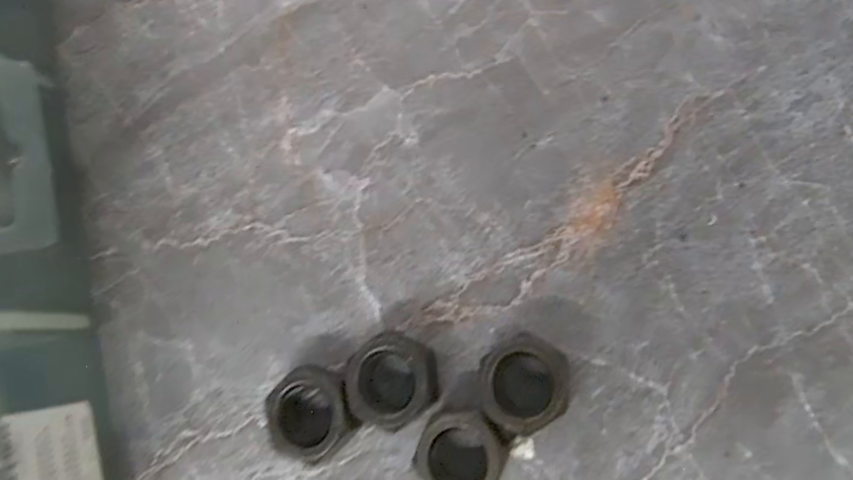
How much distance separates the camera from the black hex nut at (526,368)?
0.161 metres
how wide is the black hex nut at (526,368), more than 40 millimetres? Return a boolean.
false
